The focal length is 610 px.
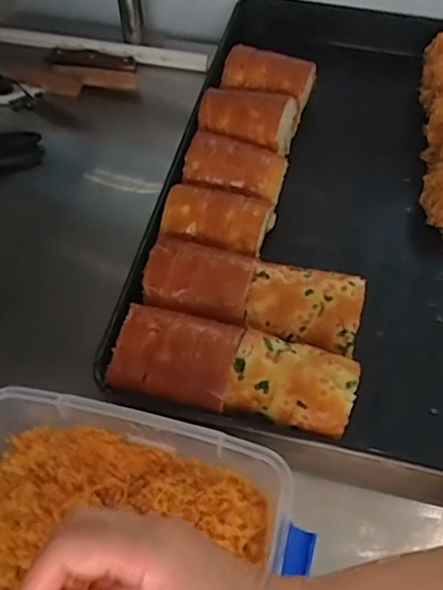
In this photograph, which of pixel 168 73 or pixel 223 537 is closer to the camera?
pixel 223 537

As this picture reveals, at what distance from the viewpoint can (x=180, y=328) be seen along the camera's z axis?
1.694 feet

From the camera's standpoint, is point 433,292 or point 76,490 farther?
point 433,292

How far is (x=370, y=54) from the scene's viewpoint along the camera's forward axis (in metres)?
0.85

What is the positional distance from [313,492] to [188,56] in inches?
23.80

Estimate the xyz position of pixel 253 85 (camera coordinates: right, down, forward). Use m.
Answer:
(0.039, -0.253, 0.730)

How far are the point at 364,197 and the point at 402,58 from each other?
25.4 centimetres

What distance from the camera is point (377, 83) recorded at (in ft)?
2.82

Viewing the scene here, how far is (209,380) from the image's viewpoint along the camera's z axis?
0.50m

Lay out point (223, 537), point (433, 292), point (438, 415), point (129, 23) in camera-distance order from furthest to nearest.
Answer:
1. point (129, 23)
2. point (433, 292)
3. point (438, 415)
4. point (223, 537)

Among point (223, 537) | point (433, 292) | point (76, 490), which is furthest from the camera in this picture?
point (433, 292)

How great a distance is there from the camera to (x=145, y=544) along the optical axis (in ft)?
0.89

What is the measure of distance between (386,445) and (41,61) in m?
0.67

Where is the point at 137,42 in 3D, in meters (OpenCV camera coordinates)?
(-0.118, -0.356, 0.860)

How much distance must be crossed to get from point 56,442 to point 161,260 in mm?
183

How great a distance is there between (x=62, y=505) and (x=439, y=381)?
1.171 feet

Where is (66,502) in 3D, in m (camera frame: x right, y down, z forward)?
(-0.113, 0.152, 0.446)

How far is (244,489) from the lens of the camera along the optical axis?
1.476ft

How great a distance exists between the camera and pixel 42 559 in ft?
0.90

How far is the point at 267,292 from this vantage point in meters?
0.54

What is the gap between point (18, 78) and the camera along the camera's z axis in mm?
809

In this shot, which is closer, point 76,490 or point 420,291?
point 76,490

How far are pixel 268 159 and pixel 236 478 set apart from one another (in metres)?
0.35
